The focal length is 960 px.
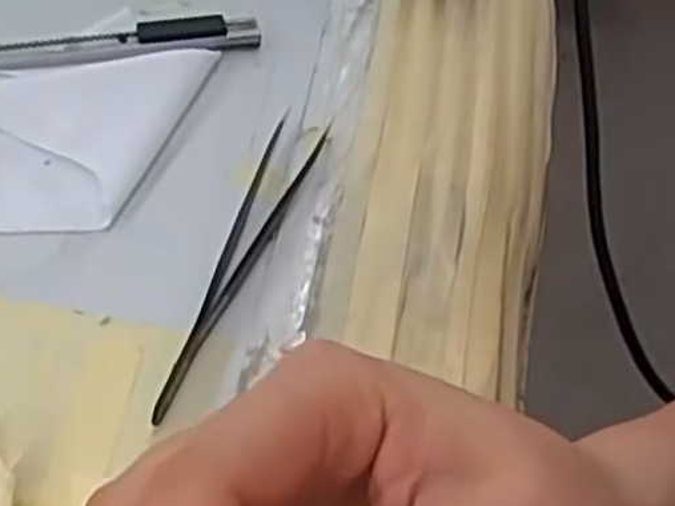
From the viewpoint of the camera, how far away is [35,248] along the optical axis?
292 millimetres

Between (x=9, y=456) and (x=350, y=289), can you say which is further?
(x=350, y=289)

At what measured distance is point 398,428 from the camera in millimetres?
180

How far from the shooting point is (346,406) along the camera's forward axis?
176 mm

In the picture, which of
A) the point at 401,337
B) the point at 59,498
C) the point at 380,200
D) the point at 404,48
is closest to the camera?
the point at 59,498

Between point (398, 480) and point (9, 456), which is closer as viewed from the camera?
point (398, 480)

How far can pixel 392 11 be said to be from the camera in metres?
0.379

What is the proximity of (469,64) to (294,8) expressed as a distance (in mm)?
70

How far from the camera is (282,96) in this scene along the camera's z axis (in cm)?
34.7

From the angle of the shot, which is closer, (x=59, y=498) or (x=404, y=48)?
(x=59, y=498)

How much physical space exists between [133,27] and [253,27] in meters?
0.044

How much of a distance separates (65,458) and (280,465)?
0.107m

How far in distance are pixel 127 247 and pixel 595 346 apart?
107.1 cm

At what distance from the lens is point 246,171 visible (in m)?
0.317

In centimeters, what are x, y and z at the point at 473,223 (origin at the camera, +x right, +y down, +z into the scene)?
(4.2, -0.9, 31.5)

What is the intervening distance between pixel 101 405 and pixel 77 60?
0.138m

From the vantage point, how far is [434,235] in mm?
309

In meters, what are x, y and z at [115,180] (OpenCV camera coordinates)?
(-0.071, -0.023, 0.306)

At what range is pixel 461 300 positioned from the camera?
0.976 ft

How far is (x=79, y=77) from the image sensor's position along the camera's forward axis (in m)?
0.334

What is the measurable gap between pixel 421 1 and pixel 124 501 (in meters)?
0.262

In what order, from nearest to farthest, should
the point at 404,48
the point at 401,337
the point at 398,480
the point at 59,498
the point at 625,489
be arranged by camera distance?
the point at 398,480 → the point at 625,489 → the point at 59,498 → the point at 401,337 → the point at 404,48

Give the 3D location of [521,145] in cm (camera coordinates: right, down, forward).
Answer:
(6.1, -3.5, 34.2)
